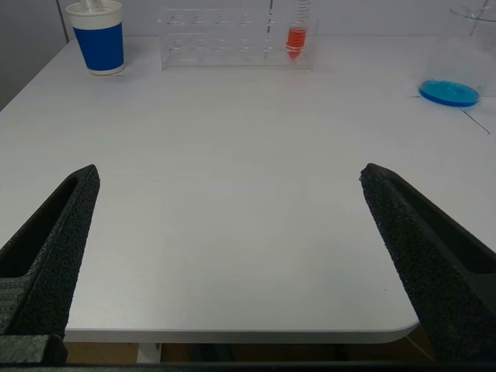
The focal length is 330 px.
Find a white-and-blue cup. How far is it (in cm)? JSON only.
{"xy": [97, 26], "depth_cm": 46.7}
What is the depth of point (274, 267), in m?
0.25
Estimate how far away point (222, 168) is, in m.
0.34
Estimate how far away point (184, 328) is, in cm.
21.2
